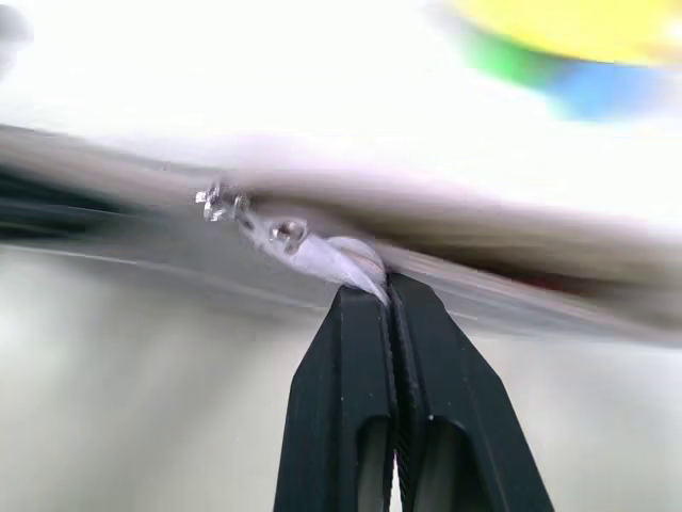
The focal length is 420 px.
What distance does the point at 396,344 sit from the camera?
0.230 ft

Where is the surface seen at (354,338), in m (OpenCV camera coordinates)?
(0.003, 0.013, 0.068)

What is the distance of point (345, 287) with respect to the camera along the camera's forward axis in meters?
0.082

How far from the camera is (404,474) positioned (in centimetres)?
6.4

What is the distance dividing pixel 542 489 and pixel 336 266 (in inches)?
2.00

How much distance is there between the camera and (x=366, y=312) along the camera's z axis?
7.5cm

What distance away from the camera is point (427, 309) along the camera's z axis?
0.248 ft

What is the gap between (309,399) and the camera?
0.062m

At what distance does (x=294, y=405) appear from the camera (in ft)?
0.203

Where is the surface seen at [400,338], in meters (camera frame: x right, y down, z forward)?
(0.011, 0.014, 0.070)

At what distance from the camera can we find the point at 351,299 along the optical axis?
0.078 meters

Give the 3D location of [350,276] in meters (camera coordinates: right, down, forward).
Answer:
(0.003, 0.004, 0.085)

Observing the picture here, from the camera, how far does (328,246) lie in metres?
0.089
